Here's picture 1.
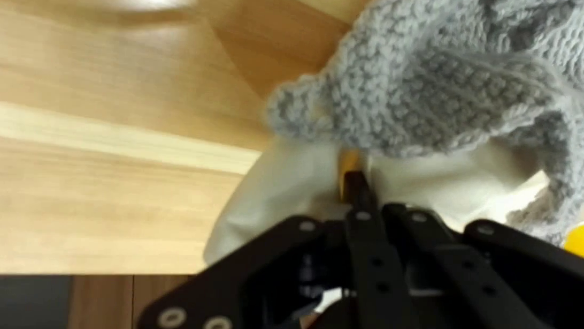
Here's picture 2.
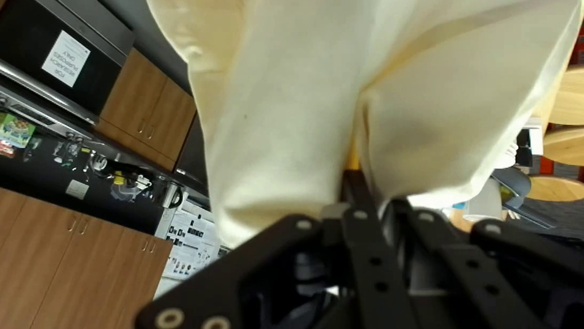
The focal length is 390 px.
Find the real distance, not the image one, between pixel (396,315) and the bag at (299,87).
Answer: 4.0 inches
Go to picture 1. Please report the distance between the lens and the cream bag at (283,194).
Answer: 6.3 inches
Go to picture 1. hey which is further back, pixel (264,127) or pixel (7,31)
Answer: pixel (264,127)
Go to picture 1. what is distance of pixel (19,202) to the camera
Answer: 9.8 inches
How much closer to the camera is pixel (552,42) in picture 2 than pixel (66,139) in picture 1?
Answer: 2.6 inches
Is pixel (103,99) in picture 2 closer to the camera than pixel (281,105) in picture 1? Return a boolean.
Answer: false
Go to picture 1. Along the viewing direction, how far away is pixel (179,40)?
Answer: 7.1 inches
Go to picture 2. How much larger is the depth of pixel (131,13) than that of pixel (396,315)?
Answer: 116.7 inches
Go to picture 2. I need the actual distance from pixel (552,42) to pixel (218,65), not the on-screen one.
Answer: 5.4 inches
